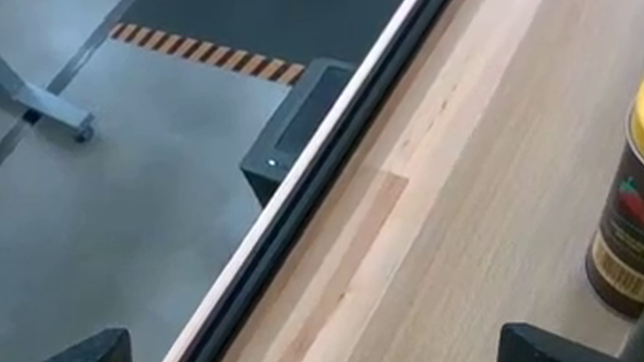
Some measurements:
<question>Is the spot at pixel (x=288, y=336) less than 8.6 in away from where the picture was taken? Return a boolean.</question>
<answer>false</answer>
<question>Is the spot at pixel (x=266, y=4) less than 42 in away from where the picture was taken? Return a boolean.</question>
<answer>false</answer>
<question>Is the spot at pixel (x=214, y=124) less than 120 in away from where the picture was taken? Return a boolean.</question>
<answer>true</answer>
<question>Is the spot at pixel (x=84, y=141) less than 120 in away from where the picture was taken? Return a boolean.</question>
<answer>true</answer>
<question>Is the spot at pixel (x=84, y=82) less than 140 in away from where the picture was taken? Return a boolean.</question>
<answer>true</answer>
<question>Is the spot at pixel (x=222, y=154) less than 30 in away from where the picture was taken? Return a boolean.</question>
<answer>false</answer>
